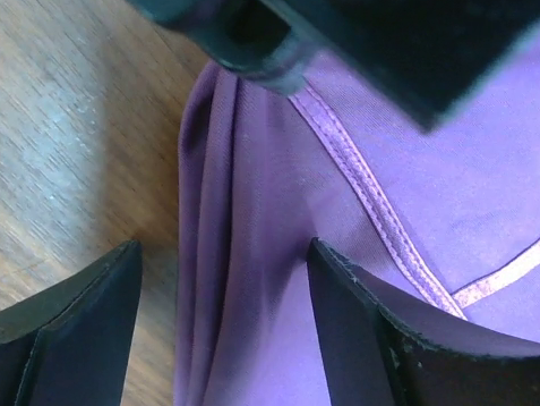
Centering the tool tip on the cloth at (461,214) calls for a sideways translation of 0.084 meters to the right.
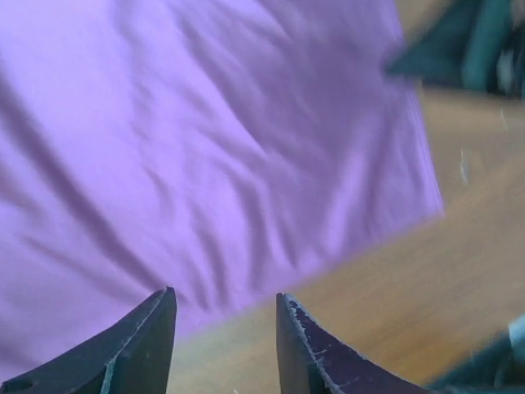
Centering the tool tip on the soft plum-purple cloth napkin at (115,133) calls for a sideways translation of 0.072 meters to the left.
